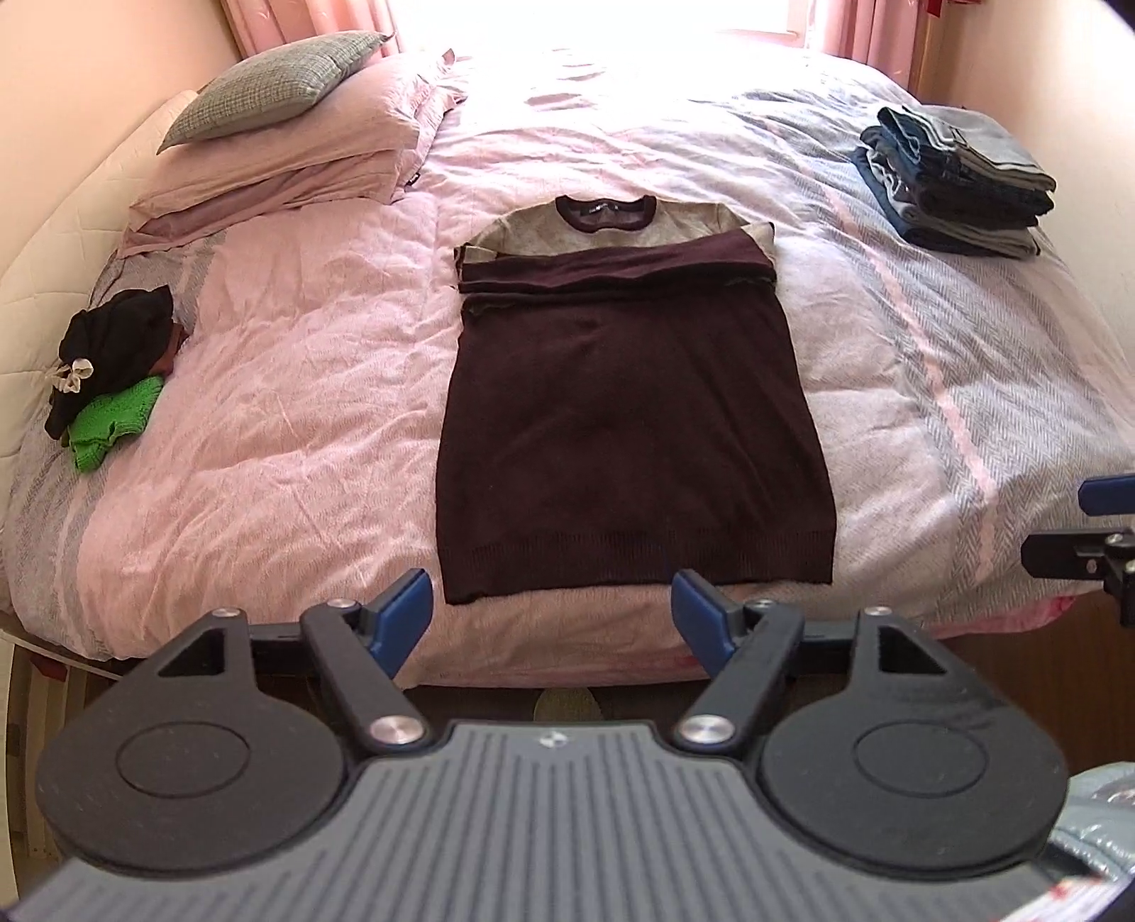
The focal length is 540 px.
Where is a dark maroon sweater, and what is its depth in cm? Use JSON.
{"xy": [632, 426], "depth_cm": 49.2}
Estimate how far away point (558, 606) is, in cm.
43.0
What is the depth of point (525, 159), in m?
0.829
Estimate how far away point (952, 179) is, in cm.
53.9
